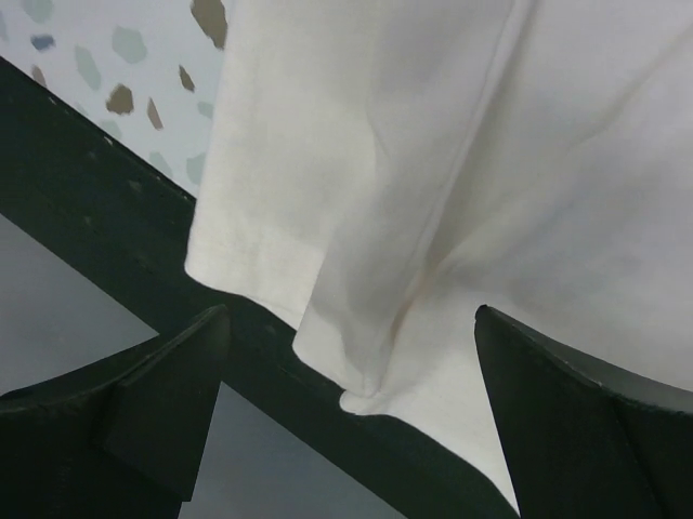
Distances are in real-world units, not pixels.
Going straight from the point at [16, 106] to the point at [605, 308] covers 29.6 centimetres.
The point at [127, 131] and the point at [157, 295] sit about 9.8 centimetres from each other.
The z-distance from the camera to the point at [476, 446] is 20.8 centimetres.
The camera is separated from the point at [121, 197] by 22.5 centimetres.
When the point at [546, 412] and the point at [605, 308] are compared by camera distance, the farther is the point at [605, 308].
